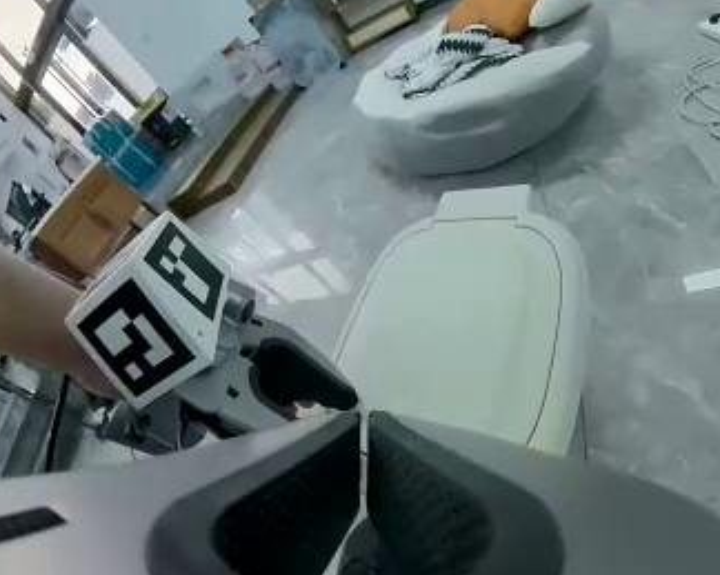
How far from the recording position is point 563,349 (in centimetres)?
22.3

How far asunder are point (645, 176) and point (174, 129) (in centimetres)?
456.6

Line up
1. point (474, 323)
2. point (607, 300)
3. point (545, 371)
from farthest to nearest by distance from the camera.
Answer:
1. point (607, 300)
2. point (474, 323)
3. point (545, 371)

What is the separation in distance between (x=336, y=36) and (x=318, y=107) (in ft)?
3.113

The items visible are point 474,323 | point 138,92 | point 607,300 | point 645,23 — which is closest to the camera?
point 474,323

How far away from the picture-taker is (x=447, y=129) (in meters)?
0.805

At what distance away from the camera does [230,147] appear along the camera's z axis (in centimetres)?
244.7

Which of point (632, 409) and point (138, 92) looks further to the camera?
point (138, 92)

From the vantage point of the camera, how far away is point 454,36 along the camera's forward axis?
2.627 ft

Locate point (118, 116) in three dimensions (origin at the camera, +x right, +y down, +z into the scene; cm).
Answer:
(-292.6, -200.1, 326.4)

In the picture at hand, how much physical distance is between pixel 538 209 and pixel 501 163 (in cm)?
23.0

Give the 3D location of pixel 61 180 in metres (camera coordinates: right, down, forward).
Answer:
(-6.112, -2.042, 5.366)

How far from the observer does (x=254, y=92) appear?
298.9 centimetres

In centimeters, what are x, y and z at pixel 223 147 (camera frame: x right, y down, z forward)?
(-108.5, -108.8, 241.8)

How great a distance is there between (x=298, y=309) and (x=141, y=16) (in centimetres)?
419.0

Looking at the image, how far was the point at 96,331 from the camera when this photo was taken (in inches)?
6.02

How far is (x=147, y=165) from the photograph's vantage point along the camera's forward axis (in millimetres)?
3577

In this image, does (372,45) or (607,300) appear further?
(372,45)

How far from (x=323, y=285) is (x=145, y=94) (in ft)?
16.560

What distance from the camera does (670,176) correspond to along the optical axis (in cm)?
58.8

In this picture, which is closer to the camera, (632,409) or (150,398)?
(150,398)

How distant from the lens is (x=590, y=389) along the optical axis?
1.700 feet

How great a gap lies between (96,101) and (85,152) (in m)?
1.373
